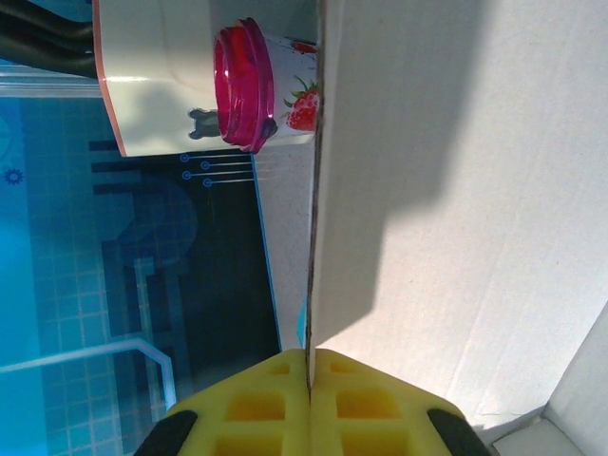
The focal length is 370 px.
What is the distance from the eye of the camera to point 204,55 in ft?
1.006

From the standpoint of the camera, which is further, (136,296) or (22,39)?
(136,296)

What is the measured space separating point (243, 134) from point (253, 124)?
0.016m

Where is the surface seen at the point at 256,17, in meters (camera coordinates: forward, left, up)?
(0.339, 0.045, 0.197)

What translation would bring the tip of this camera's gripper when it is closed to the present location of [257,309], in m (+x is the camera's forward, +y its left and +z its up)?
(0.658, 0.097, -0.121)

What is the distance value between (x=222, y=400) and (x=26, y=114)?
32.29 inches

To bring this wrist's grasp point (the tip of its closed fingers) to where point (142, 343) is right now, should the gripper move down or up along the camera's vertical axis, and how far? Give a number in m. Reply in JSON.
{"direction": "down", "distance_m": 0.169}

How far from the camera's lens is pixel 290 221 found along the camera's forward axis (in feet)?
1.792

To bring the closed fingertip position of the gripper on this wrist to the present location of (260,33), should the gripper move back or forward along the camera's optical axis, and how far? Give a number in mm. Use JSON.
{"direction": "forward", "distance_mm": 154}

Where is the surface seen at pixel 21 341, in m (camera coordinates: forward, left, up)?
(0.617, 0.477, -0.184)

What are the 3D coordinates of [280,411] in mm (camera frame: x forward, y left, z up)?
(71, 5, -34)

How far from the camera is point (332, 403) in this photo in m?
0.066

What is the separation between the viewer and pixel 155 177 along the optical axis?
726 mm

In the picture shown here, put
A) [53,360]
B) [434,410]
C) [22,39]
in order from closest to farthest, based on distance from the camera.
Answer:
[434,410] → [22,39] → [53,360]

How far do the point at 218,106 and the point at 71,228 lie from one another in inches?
20.24

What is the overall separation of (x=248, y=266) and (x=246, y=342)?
0.492ft

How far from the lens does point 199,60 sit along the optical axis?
0.304m

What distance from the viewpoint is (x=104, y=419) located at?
0.637 metres

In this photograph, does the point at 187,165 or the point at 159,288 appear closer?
the point at 159,288

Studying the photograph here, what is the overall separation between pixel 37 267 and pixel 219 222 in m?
0.325

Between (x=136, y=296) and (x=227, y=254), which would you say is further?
(x=227, y=254)

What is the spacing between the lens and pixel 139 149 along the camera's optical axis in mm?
362

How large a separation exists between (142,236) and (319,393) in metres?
0.706

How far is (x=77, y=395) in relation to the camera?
0.629m

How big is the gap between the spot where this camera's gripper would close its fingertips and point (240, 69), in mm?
210

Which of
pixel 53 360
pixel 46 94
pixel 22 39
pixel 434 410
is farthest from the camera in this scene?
pixel 46 94

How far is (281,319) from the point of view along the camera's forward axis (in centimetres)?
66.5
